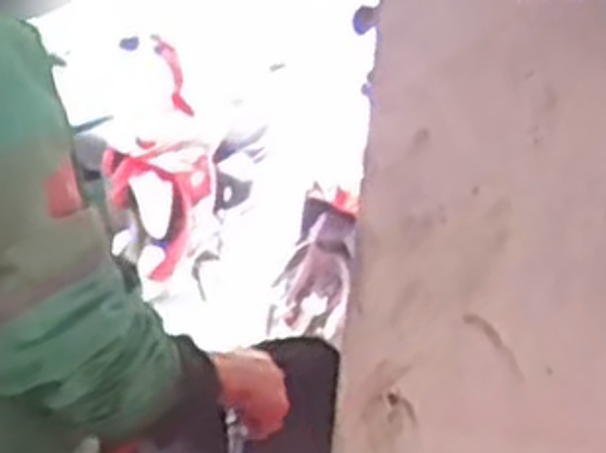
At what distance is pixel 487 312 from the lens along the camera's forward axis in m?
0.865

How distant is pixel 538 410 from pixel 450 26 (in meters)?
0.264

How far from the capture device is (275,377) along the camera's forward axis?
51.77 inches

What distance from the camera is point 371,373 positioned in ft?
2.938

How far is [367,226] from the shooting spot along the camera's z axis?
870 millimetres

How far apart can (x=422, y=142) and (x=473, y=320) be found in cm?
12.4

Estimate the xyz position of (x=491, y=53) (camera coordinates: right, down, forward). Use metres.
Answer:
(0.118, -0.108, 0.819)

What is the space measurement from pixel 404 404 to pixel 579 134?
0.722 feet

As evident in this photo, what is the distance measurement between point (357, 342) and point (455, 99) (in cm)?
18.1

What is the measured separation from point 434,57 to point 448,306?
16.5 centimetres

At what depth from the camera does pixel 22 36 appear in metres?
0.991

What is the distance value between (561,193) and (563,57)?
8.6 cm

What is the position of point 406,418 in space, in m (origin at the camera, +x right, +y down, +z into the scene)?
(0.071, 0.132, 0.897)

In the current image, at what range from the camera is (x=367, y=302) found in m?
0.884

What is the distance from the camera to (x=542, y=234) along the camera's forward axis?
33.17 inches

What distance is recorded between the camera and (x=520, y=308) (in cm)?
85.9

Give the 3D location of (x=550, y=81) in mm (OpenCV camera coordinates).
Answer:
(154, -90, 817)

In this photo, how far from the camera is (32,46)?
3.243 ft
